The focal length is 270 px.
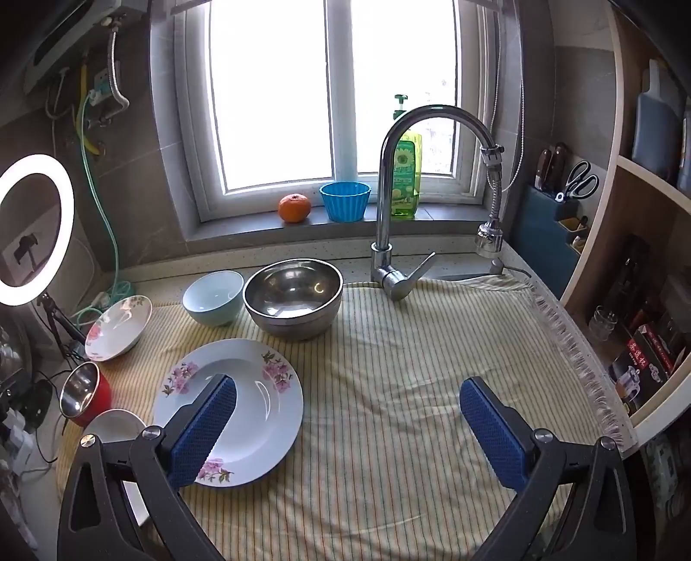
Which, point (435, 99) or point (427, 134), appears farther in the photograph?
point (427, 134)

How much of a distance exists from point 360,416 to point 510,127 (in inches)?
26.66

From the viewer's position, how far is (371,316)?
414 mm

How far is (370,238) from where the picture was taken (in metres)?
0.585

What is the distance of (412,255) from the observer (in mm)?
614

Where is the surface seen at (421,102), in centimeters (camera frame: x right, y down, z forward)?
(19.4, -51.4, 53.5)

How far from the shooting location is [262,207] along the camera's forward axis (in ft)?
2.066

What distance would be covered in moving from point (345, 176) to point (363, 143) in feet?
0.343

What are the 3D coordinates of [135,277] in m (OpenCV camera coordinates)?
(-0.584, -0.063, 0.566)

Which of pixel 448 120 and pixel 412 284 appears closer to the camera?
pixel 412 284

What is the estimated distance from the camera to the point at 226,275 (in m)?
0.430

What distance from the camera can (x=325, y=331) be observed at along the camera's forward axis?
39.4 centimetres

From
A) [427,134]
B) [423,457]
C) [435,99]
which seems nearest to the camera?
[423,457]

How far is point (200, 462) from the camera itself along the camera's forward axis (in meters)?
0.072

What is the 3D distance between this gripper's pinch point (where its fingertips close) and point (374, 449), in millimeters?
185

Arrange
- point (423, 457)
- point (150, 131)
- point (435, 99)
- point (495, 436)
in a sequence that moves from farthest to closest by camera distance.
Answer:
point (435, 99)
point (150, 131)
point (423, 457)
point (495, 436)

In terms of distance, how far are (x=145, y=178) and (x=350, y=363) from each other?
582 millimetres

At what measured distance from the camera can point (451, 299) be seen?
442 millimetres

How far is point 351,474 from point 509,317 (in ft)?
1.156

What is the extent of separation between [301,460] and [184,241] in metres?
0.548

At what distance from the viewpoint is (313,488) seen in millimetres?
226

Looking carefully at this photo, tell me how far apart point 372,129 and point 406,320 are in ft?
1.621

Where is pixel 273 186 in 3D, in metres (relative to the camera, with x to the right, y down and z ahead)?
(-0.186, -0.288, 0.615)

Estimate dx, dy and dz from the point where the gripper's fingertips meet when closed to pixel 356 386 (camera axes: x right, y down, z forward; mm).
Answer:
(11, 72, 192)

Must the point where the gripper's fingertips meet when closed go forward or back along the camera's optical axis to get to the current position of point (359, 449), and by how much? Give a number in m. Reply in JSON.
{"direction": "forward", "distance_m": 0.132}

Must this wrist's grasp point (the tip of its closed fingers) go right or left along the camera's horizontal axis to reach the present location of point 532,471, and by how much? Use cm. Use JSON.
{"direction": "right", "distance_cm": 4.9}

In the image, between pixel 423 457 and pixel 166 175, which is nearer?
pixel 423 457
